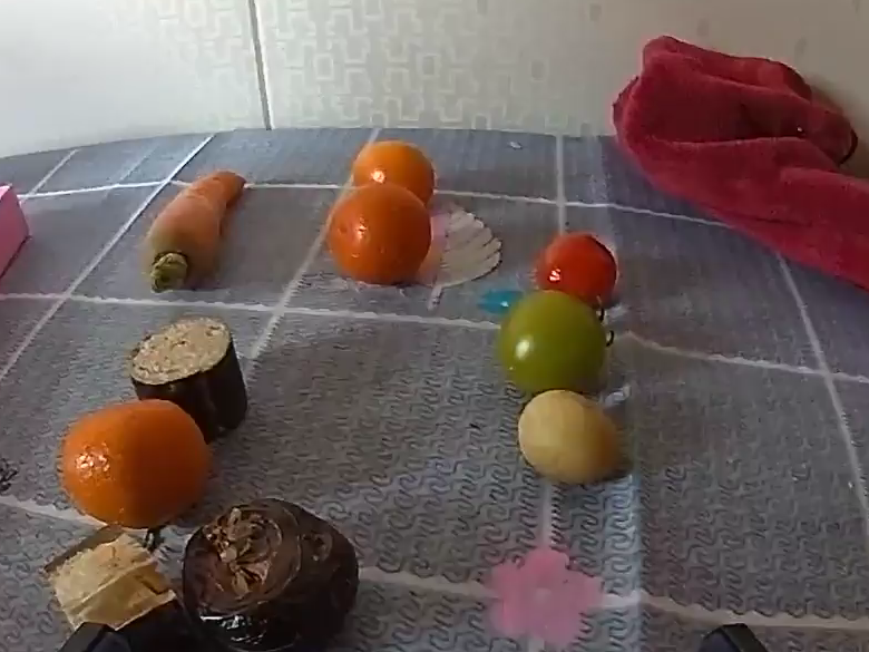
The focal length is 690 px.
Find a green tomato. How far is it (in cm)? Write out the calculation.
Location: (553, 343)
Endpoints: (497, 343), (606, 343)
Apparent size = 606 - 497 = 109 px
True size ≈ 3.4 cm
Distance from the camera = focal length · true size / apparent size = 690 · 3.4 / 109 = 21.5 cm
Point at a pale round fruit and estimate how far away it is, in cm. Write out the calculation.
Location: (566, 434)
Endpoints: (518, 436), (618, 436)
Apparent size = 618 - 518 = 100 px
True size ≈ 2.8 cm
Distance from the camera = focal length · true size / apparent size = 690 · 2.8 / 100 = 19.3 cm
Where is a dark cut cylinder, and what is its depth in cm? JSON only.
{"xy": [188, 363], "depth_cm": 19.7}
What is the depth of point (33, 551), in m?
0.182
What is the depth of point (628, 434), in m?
0.205
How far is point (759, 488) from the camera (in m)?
0.191
